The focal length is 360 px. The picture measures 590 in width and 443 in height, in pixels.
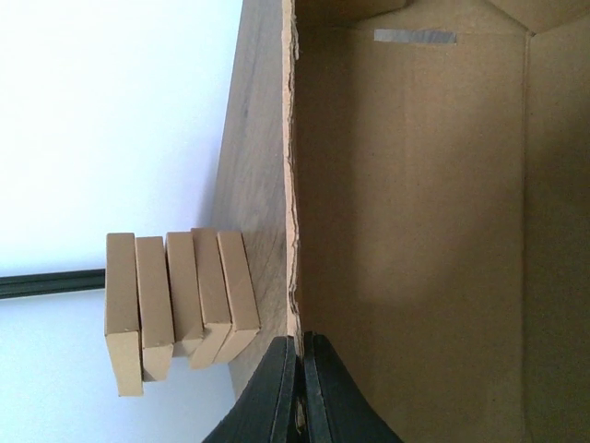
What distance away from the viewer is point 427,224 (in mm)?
137

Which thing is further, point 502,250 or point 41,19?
point 41,19

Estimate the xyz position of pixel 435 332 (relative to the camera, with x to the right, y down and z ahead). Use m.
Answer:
(0.053, 0.042, 0.140)

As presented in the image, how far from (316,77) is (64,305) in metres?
0.730

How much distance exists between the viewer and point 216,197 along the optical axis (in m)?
0.632

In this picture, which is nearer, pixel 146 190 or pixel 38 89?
pixel 38 89

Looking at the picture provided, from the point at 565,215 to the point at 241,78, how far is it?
412mm

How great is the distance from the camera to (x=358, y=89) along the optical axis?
0.436 ft

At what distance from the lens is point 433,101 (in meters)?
0.136

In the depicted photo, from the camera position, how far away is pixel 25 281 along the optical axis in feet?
2.172

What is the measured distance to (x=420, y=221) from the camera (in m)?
0.137

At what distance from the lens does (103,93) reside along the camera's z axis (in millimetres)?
496

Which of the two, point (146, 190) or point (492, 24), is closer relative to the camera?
point (492, 24)

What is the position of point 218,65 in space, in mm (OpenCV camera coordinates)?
(-116, -232, 522)

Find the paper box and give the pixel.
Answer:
(415,231)

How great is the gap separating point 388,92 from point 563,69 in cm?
6.2

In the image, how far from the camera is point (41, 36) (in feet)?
1.406

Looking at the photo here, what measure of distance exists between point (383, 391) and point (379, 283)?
0.136ft
